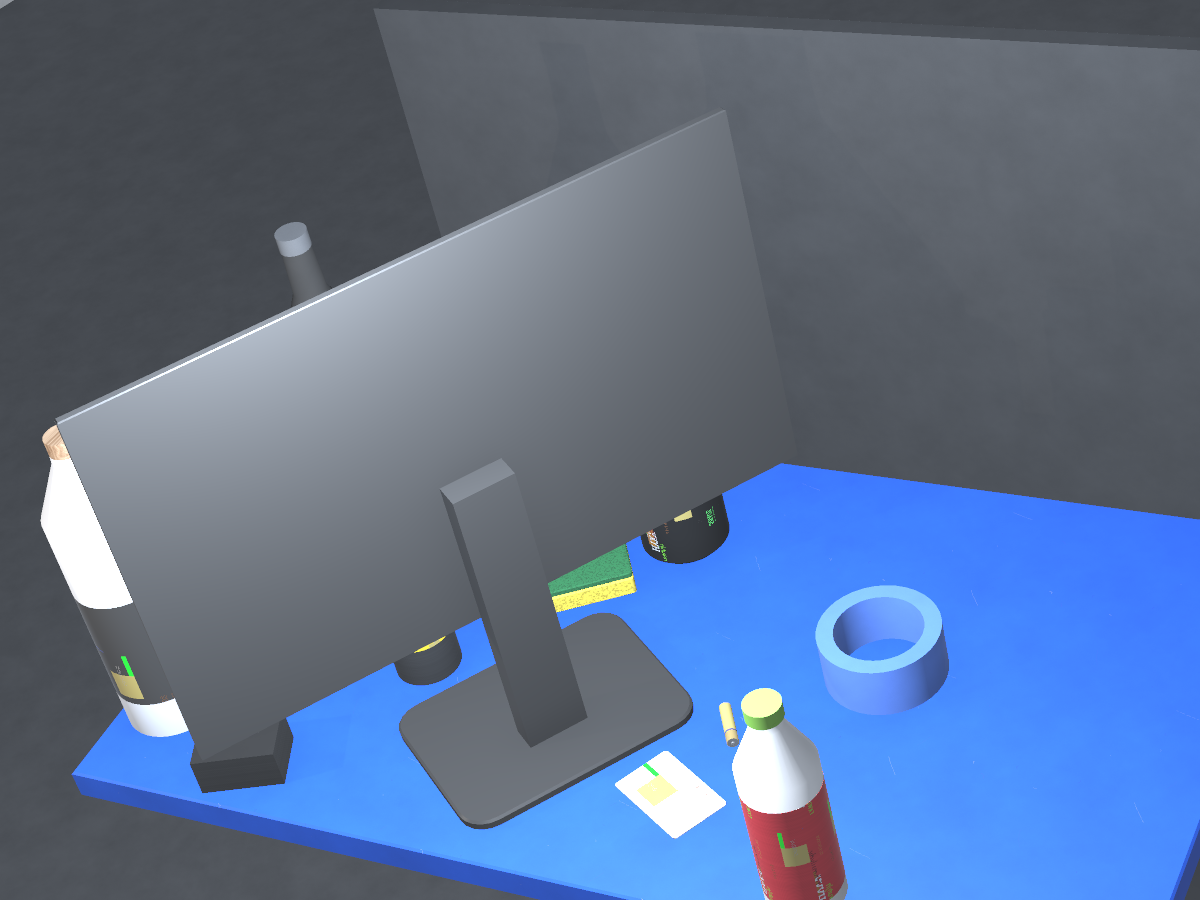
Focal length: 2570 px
Q1. What distance is the monitor at (453, 471) from the camera at?
A1. about 200 centimeters

Q2. Depth reading at the battery at (729, 724)?
A2. about 212 centimeters

Q3. Guess how far the block at (247, 761) is from the lens.
A3. about 218 centimeters

Q4. What's the depth to the card at (670, 794)?
A4. about 209 centimeters

Q5. How far from the camera would you say pixel (561, 705) is?
A5. about 214 centimeters

Q6. the camera and pixel (146, 457) more than 400 centimeters apart? True or false?
A6. false

Q7. What's the camera's distance to pixel (3, 120)?
A7. about 514 centimeters

